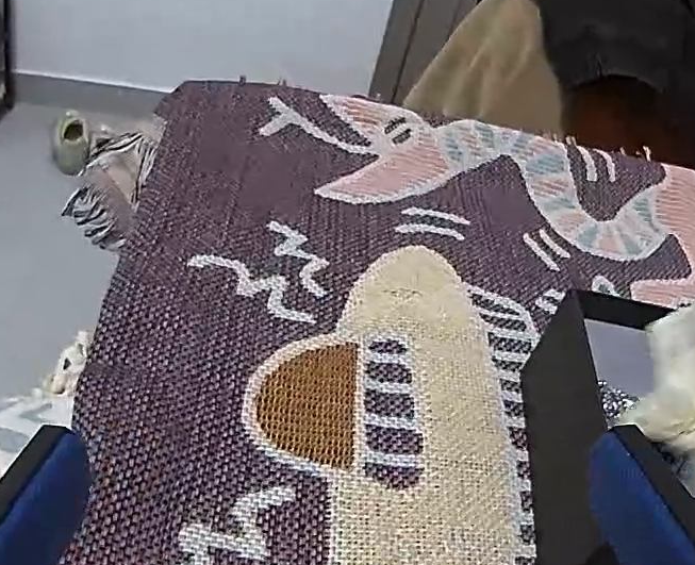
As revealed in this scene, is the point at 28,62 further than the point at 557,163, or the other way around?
the point at 28,62

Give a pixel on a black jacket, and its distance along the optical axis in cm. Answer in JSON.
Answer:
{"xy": [661, 40], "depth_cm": 60.6}

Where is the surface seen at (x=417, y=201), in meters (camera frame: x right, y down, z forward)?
(0.043, -0.049, 0.399)

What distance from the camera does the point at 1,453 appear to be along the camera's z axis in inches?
12.94

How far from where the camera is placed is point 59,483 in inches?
3.88

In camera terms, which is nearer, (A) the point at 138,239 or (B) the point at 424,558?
(B) the point at 424,558

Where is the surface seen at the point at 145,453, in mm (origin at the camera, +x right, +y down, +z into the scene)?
(-73, 63, 224)

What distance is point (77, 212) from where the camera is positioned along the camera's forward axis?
0.399 m

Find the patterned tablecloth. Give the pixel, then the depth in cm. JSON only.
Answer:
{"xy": [331, 338], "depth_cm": 29.7}

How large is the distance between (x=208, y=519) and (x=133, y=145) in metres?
0.262

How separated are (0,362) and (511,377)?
1083 millimetres

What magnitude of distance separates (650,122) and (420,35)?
106.2 centimetres

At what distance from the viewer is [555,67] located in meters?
0.603

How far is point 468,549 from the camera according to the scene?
23.2 cm

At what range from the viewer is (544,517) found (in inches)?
9.45

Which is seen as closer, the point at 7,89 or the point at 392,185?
the point at 392,185

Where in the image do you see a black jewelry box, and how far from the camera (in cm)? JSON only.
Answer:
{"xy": [557, 466], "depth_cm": 24.1}

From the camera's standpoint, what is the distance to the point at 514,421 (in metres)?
0.285

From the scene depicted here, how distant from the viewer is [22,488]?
88mm

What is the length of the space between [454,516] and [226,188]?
213 millimetres
